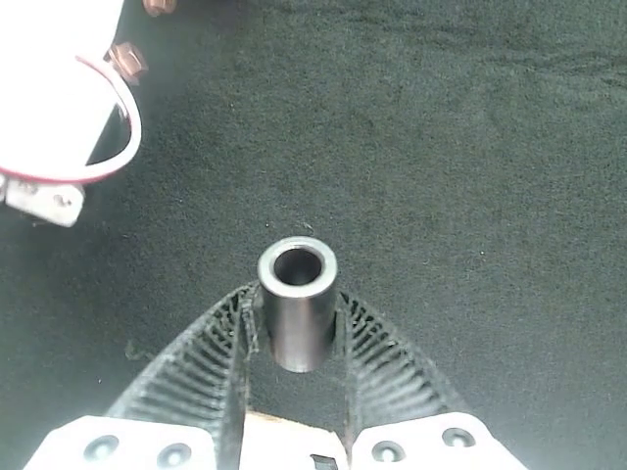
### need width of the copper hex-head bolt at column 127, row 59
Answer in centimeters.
2.0 cm

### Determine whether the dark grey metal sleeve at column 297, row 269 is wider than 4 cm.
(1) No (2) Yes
1

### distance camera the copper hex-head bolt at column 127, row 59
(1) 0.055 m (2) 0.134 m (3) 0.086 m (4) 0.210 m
4

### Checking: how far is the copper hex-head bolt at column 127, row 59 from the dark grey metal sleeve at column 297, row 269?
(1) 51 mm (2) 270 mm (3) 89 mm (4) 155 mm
4

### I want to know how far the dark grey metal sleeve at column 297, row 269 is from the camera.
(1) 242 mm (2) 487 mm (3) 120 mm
3

